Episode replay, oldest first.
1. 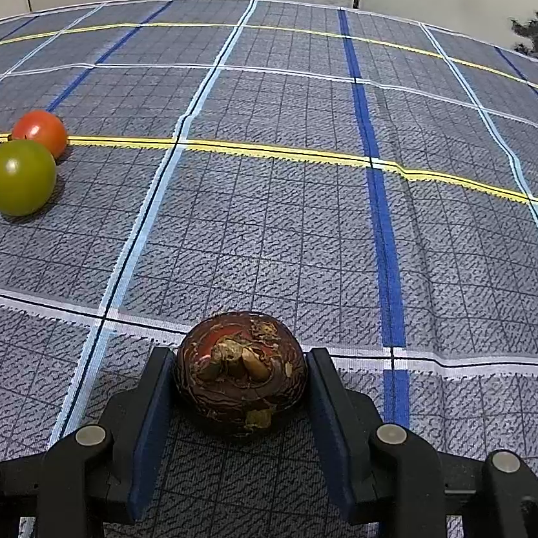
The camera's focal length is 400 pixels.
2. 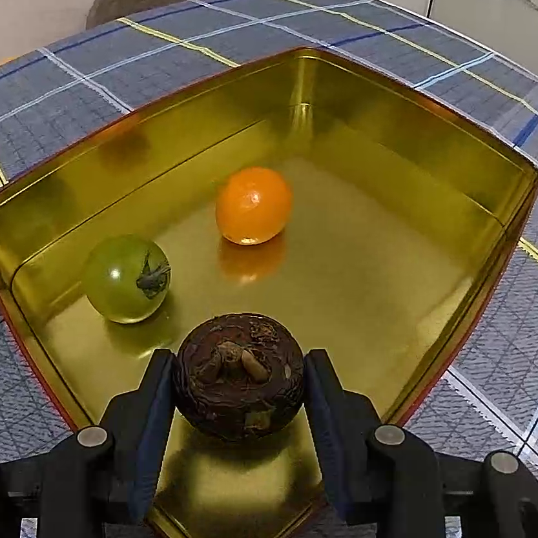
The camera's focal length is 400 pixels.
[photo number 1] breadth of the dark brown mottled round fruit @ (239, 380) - 3.6cm
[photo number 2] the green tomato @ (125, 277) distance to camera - 14.6cm
